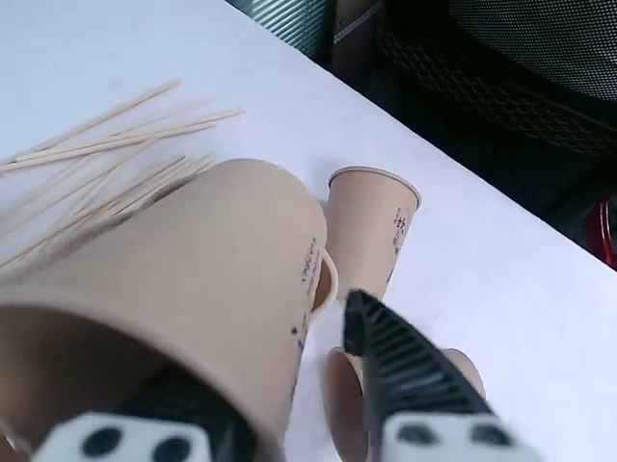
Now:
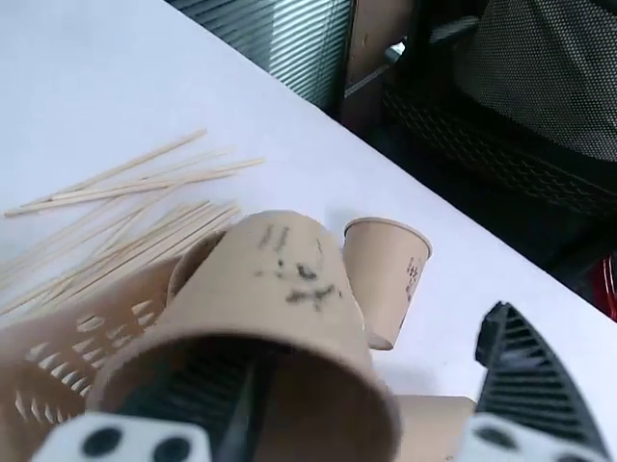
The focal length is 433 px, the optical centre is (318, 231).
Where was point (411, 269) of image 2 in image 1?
[398, 220]
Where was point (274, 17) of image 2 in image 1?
out of view
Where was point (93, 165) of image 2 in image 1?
[60, 122]
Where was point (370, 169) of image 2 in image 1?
[357, 116]
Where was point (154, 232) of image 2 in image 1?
[128, 191]
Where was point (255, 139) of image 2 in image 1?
[233, 87]
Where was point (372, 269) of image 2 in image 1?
[356, 223]
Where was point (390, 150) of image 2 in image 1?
[383, 95]
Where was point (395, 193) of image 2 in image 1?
[384, 141]
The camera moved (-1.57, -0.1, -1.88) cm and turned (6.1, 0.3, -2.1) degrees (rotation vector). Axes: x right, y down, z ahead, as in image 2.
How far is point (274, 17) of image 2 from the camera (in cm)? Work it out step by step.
Match in image 1: out of view, so can't triangulate
Depth by eye: about 100.2 cm
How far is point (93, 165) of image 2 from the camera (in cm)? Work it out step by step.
Match in image 1: (60, 122)
Lens distortion: small
With the camera's turn undone = (60, 122) rotated by (-6.1, -0.3, 2.1) degrees = (66, 160)
Shift in x = 66 - 93 = -27 px
Pixels from centre = 66 - 318 = -252 px
Depth = (focal length * move right - pixels from centre * move ahead) / shift = (433 * (-1.57) - (-252) * (-1.88)) / (-27) = (-679.81 - 473.76) / (-27) = -1153.57 / (-27) = 42.7 cm
